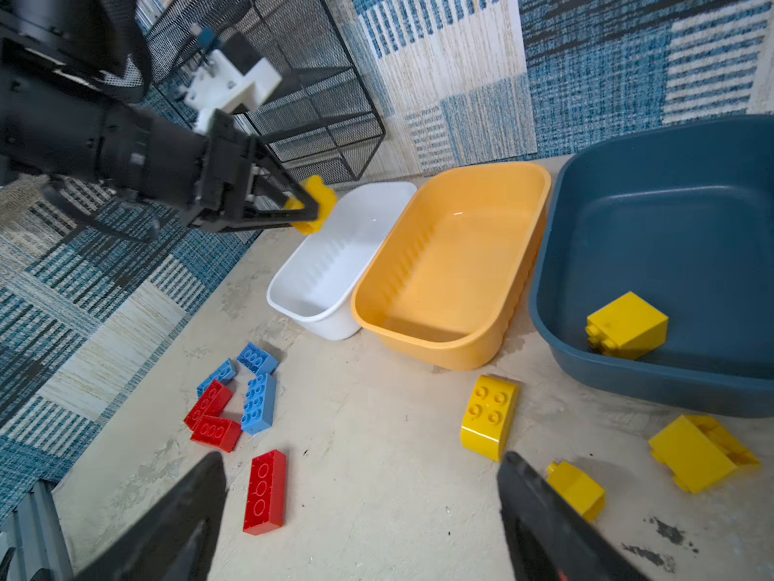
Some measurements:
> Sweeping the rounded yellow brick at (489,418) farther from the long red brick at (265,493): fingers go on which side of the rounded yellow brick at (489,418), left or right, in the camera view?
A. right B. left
B. left
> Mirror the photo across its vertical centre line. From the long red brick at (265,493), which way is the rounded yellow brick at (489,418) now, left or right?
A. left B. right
A. left
